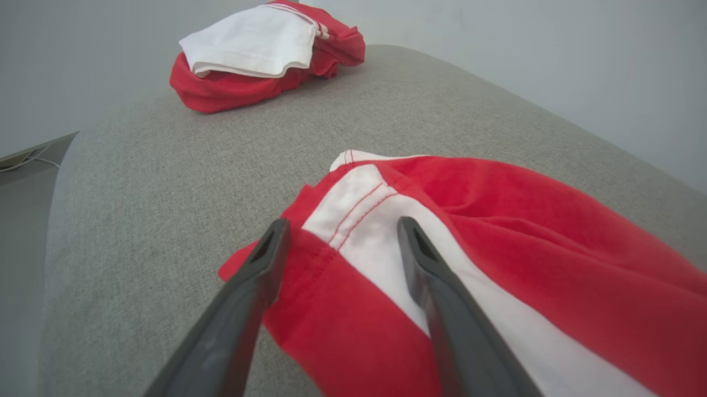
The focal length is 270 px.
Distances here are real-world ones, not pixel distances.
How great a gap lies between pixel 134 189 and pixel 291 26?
17.6 cm

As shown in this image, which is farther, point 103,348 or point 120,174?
point 120,174

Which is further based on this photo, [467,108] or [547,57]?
[547,57]

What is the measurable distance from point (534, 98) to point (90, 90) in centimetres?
97.8

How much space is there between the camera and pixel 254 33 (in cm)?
22.9

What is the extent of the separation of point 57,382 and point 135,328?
0.040 metres

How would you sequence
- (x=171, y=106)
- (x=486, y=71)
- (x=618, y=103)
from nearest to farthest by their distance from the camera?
(x=171, y=106) → (x=618, y=103) → (x=486, y=71)

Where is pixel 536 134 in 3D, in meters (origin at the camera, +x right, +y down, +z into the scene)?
(0.155, -0.053, 0.228)

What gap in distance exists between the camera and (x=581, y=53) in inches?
13.22

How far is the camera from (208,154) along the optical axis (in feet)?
0.647

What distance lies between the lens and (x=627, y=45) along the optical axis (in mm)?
298

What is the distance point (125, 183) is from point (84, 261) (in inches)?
2.29

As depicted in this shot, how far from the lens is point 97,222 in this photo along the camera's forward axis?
0.551ft

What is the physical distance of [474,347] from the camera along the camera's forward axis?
0.061m

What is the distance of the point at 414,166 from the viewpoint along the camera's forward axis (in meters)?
0.152

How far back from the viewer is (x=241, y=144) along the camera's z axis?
0.664 ft

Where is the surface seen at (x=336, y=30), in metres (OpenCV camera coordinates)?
(-0.015, -0.156, 0.254)

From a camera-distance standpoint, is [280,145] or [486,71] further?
[486,71]

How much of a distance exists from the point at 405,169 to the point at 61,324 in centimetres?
19.5

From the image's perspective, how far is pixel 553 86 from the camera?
37.5 centimetres

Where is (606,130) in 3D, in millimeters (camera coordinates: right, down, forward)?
(328, -86, 342)

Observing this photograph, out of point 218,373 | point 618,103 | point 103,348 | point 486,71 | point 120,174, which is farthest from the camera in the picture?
point 486,71

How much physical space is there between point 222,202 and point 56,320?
101 millimetres
